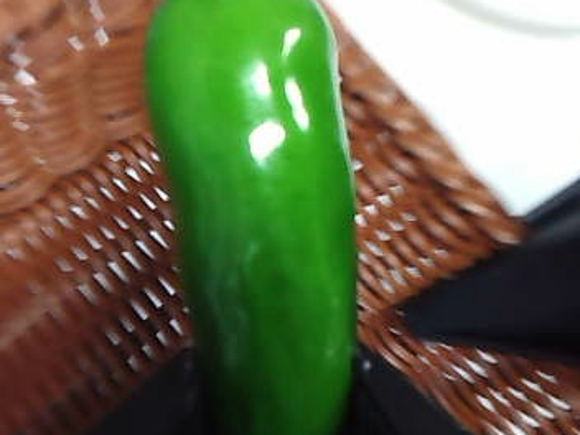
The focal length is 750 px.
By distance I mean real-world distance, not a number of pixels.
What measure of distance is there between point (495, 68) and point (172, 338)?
0.941 feet

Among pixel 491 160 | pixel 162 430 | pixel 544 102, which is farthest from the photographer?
pixel 544 102

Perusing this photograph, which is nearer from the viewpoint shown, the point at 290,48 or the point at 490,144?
the point at 290,48

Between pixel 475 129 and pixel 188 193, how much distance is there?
0.346 m

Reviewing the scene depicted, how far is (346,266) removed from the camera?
108mm

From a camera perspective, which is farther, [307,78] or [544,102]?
[544,102]

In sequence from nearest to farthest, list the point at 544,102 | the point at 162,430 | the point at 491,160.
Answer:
1. the point at 162,430
2. the point at 491,160
3. the point at 544,102

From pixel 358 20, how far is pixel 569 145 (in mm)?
145

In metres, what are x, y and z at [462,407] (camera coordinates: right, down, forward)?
(0.060, 0.067, 0.264)

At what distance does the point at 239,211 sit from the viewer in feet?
0.324

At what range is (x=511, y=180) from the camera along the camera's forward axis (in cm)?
40.7

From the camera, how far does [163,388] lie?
0.109 meters

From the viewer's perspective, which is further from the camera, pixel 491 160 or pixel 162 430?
pixel 491 160

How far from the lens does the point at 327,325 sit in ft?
0.349

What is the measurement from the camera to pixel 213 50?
9.6 cm

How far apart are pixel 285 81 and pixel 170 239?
19.3 centimetres

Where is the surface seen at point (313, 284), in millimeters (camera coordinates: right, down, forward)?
(3, 9, 103)

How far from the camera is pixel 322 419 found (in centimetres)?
11.0

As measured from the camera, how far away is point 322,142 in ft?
0.330

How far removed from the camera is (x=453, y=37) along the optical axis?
465mm

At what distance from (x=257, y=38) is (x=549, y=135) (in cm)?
36.7

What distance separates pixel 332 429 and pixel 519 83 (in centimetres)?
38.0

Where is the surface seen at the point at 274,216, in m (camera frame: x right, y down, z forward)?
(-0.002, 0.000, 0.099)
